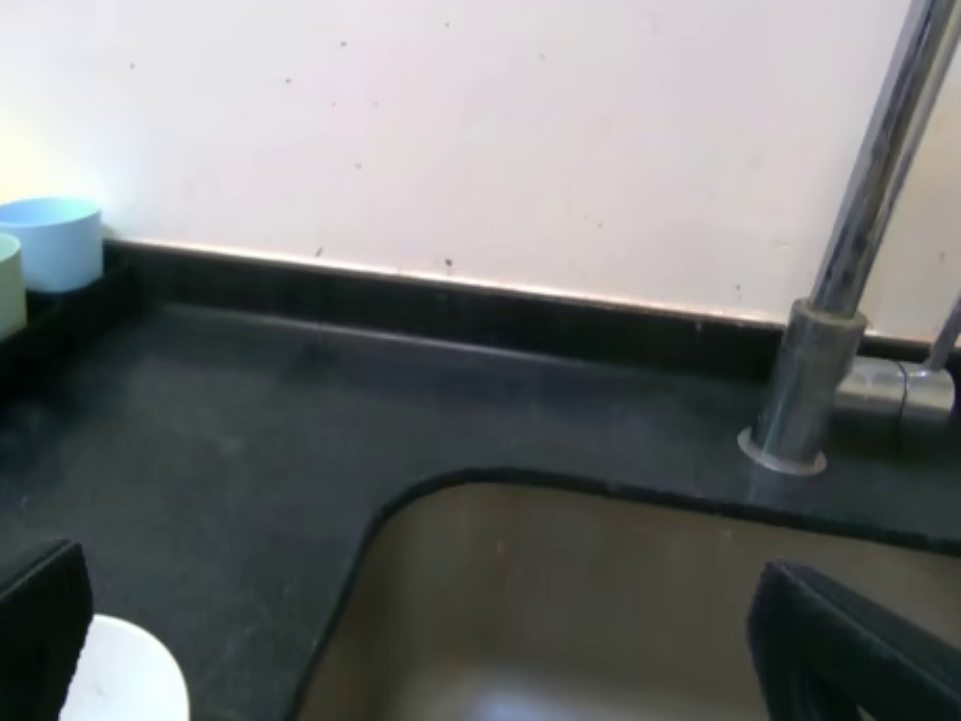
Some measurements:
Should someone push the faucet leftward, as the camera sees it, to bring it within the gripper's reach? Yes
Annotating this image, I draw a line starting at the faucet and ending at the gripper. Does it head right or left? Left
